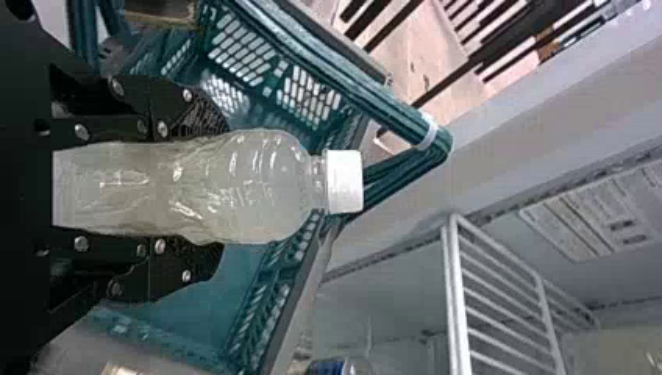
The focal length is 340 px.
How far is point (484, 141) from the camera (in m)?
0.264
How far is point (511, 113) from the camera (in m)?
0.248
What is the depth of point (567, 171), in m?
0.274
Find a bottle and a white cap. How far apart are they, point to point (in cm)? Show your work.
Bottle: at (228, 188), depth ~ 14.3 cm
White cap: at (344, 163), depth ~ 16.3 cm
Gap in the image plane ~ 5.1 cm
Depth gap = 16.3 - 14.3 = 2.0 cm
Total distance = sqrt(gap in the image plane**2 + depth gap**2) = sqrt(5.1**2 + 2.0**2) = 5.5 cm
